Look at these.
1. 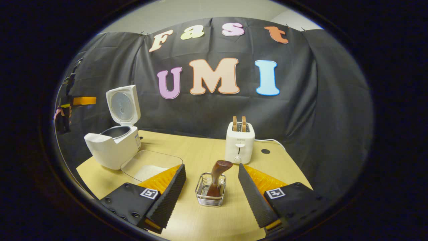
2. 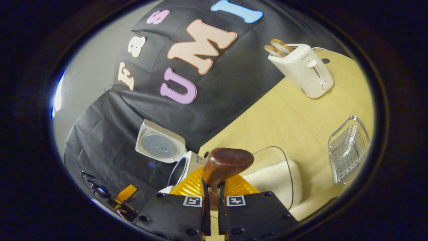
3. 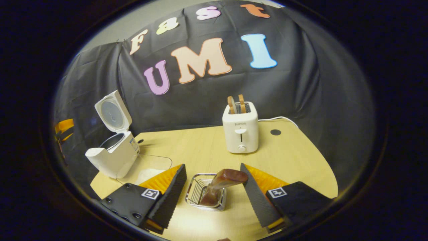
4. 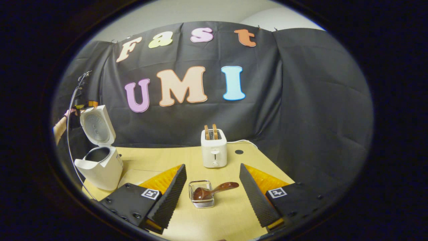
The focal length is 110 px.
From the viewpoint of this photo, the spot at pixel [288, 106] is 69.3 centimetres away.
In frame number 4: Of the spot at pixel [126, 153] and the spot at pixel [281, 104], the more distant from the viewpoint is the spot at pixel [281, 104].
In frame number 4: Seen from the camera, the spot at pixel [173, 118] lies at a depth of 77.0 centimetres.
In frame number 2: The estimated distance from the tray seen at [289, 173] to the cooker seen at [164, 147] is 51.2 centimetres.
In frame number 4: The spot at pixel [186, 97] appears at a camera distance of 73.7 centimetres.
